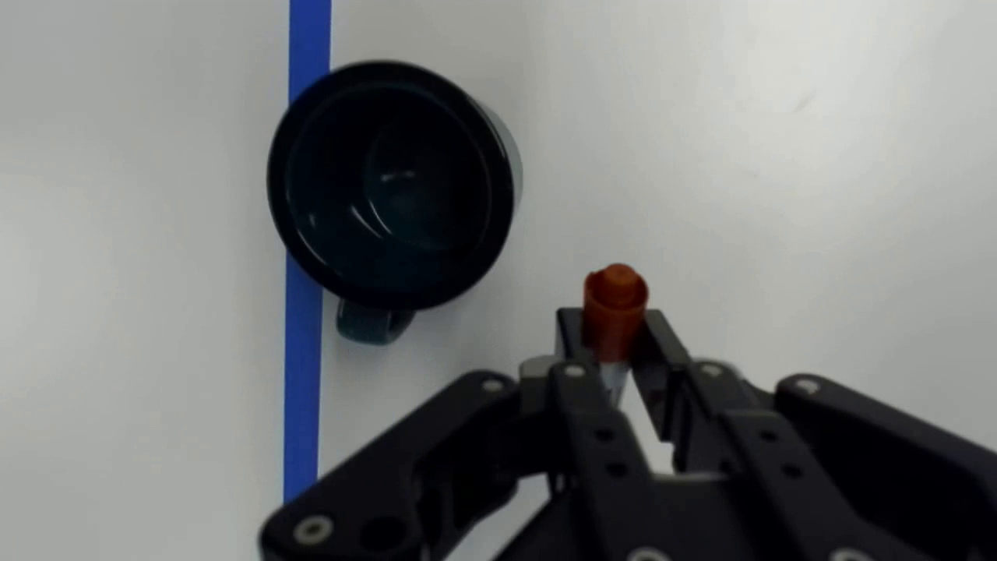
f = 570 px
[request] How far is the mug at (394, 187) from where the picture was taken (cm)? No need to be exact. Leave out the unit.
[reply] 31
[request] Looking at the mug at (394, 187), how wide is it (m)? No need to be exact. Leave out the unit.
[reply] 0.10
